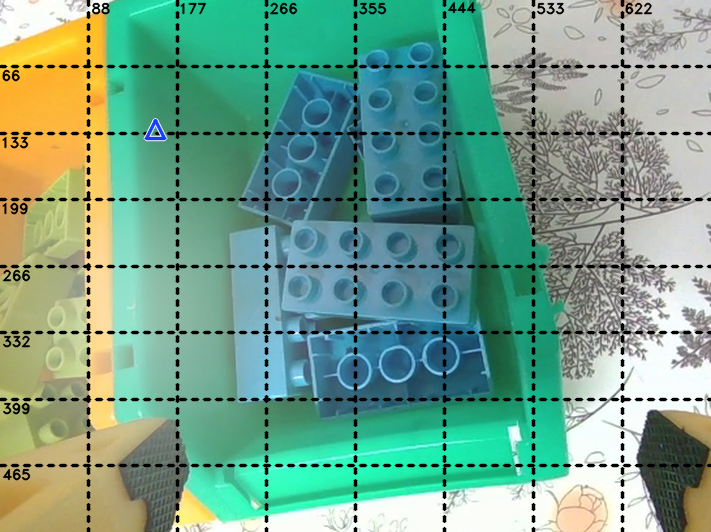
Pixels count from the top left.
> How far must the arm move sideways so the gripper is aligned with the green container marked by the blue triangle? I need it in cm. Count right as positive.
-8.5
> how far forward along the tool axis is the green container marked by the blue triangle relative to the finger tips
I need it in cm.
10.2
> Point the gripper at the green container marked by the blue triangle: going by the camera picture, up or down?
up
